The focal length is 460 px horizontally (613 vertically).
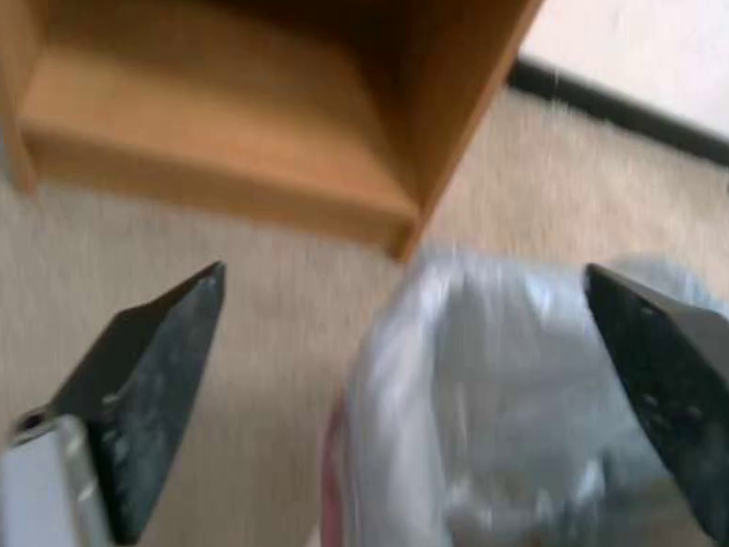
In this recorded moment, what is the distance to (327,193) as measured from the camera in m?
0.452

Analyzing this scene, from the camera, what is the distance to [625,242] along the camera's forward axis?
29.75 inches

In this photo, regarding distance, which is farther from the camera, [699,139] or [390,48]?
[699,139]

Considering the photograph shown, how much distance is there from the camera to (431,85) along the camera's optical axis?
497mm

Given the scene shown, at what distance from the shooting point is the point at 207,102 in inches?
17.30

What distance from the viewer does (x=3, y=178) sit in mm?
409

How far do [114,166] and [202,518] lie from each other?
0.249 metres

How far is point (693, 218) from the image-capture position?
886 millimetres

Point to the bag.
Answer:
(492,400)

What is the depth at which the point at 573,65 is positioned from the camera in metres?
0.838

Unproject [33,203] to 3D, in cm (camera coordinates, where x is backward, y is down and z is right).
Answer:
(-40.7, -4.7, -29.9)

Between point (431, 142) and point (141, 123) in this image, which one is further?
point (431, 142)

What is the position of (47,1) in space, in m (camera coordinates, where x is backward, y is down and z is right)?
(-0.400, -0.182, -0.282)

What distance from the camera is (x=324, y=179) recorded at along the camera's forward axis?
0.452m

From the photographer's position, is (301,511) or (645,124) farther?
(645,124)

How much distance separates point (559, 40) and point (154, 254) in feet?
2.358

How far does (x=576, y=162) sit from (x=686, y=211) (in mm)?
272

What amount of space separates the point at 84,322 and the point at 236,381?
130 mm
